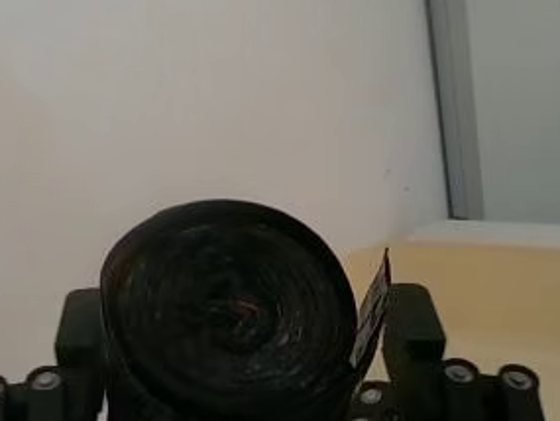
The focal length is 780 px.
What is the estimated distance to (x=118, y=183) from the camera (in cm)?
34.8

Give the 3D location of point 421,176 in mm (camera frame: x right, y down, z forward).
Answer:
(126, -30, 709)

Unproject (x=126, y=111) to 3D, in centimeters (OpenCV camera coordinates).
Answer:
(-7.0, -4.5, 35.1)

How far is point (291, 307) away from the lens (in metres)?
0.142

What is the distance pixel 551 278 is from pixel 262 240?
0.378 m

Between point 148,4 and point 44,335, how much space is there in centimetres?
15.9

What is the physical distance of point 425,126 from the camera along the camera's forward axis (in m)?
0.714

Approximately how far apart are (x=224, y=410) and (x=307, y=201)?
38.8cm

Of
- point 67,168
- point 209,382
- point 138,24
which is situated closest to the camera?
point 209,382

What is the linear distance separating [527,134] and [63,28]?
522 millimetres

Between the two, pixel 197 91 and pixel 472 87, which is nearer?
pixel 197 91

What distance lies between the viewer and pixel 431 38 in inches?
28.29

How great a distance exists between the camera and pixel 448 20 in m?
0.707

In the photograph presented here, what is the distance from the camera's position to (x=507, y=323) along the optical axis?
504 mm

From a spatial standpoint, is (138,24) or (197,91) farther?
(197,91)

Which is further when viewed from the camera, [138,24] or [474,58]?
[474,58]

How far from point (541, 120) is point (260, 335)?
25.07 inches

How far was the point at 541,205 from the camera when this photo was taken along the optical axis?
753mm

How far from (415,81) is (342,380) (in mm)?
577

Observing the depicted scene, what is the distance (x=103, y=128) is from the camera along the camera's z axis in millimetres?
337

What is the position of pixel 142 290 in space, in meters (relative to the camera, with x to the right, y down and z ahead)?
(-0.025, 0.015, 0.140)

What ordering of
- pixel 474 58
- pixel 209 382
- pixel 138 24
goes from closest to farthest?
pixel 209 382 → pixel 138 24 → pixel 474 58

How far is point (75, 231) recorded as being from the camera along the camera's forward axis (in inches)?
12.79
